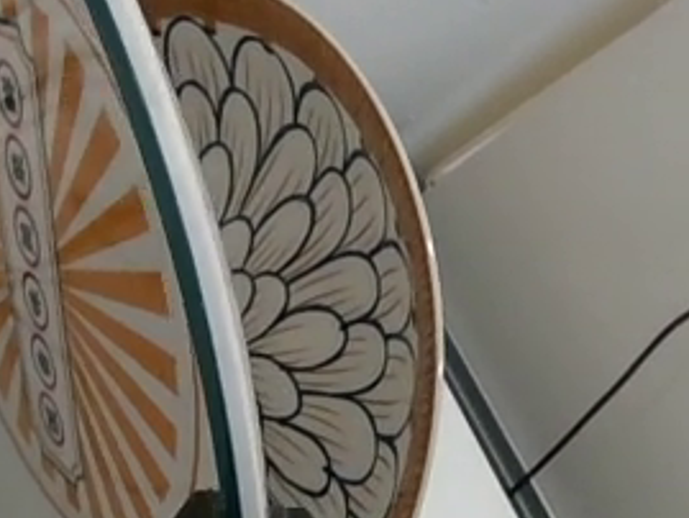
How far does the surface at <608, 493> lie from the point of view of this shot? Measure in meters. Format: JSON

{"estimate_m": 0.869}

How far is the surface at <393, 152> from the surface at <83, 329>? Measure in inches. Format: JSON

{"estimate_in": 2.8}

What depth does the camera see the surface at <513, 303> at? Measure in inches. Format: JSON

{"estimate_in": 36.5}

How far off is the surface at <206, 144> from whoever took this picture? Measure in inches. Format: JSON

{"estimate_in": 9.3}

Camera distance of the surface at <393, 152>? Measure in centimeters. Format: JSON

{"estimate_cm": 20.7}

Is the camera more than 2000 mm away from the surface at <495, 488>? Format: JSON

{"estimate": false}

